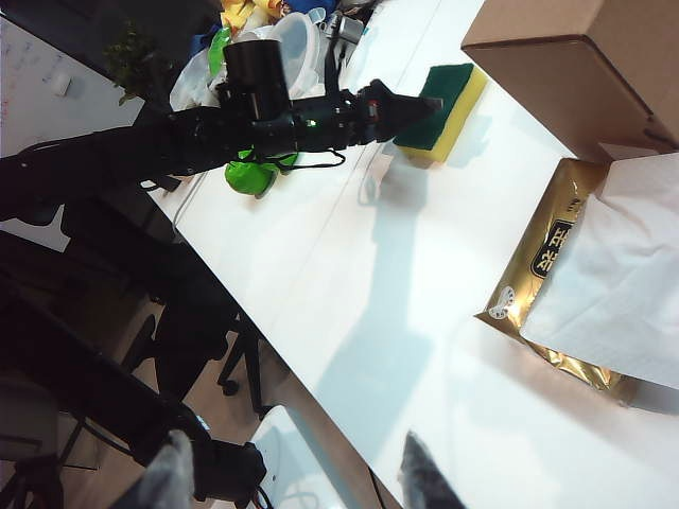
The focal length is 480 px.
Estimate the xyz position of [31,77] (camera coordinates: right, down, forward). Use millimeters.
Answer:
(-1833, -1022, 2817)

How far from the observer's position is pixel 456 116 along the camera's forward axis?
1.705 feet

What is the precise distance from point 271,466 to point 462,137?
1.417ft

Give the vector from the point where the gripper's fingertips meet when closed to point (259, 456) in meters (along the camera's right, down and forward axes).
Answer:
(-0.094, 0.205, 0.481)

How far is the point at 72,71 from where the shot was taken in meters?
2.936

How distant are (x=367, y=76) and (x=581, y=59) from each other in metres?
0.555

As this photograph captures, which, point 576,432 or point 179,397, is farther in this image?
point 179,397

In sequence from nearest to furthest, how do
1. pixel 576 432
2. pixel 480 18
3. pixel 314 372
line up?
pixel 480 18 < pixel 576 432 < pixel 314 372

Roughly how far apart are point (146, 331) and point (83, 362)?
4.239 feet

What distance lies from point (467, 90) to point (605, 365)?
339 millimetres

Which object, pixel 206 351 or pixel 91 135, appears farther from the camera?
pixel 206 351

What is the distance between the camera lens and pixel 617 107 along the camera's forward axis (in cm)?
25.6

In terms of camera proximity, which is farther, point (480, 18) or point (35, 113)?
point (35, 113)

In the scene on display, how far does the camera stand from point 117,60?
1.561m

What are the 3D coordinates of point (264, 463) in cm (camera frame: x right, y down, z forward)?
(-9.6, 25.0, 57.3)

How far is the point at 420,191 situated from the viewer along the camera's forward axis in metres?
0.543

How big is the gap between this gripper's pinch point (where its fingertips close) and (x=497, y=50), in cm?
24.5

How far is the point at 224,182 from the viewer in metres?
1.091

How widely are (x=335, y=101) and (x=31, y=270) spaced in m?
3.850

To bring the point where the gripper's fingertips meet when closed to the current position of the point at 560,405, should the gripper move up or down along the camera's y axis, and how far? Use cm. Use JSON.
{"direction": "down", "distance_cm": 6.9}

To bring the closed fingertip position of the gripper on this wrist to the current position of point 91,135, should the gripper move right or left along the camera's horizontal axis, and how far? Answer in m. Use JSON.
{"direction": "left", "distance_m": 0.212}

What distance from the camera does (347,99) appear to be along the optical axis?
49.5 cm

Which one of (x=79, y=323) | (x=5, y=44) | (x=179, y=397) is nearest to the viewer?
(x=179, y=397)

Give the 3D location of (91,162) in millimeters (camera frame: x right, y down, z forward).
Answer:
(-218, -78, 417)

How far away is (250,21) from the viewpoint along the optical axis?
1.112 meters

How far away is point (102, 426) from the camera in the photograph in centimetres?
44.5

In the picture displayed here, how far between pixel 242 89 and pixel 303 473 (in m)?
0.404
